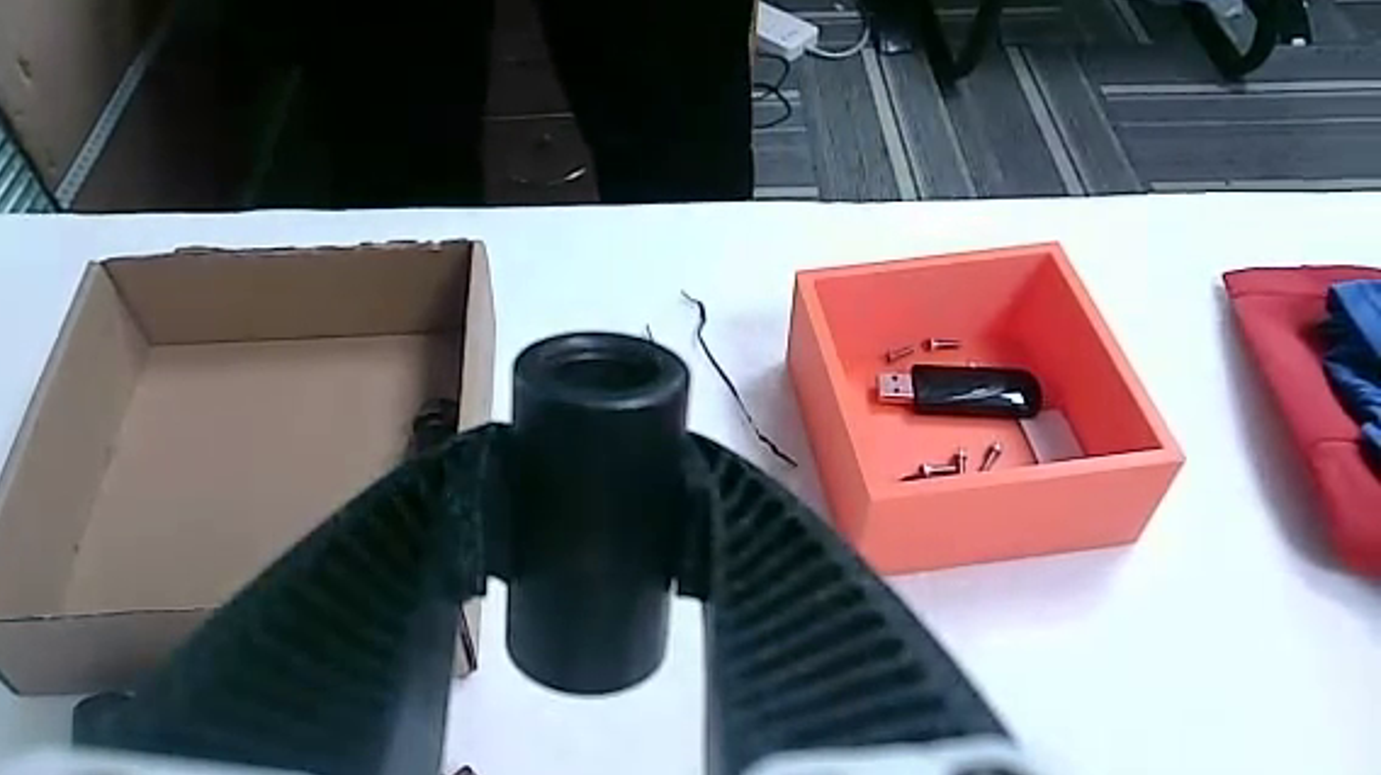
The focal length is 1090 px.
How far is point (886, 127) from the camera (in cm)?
152.2
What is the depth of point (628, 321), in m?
0.449
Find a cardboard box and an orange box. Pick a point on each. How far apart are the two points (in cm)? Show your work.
Cardboard box: at (227, 394), depth ≈ 43.1 cm
Orange box: at (1017, 304), depth ≈ 41.7 cm
Offset across the image ≈ 30.8 cm
Depth offset = 43.1 - 41.7 = 1.4 cm
Straight-line distance = √(offset across the image² + depth offset²) = √(30.8² + 1.4²) = 30.8 cm
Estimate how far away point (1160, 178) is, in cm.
142.6
